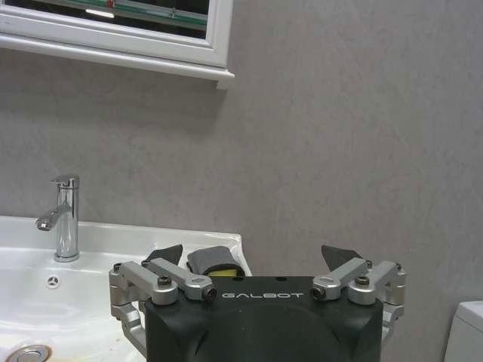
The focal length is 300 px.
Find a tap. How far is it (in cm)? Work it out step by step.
Position in the image: (64, 215)
Edges: (57, 176), (57, 261)
Size in pixels = 261 - 176 = 85 px
Real size: about 19.4 cm
Depth = focal length * real size / size in pixels = 300 * 19.4 / 85 = 68.5 cm
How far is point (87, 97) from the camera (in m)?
0.70
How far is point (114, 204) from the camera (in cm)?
73.6
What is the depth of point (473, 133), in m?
0.84
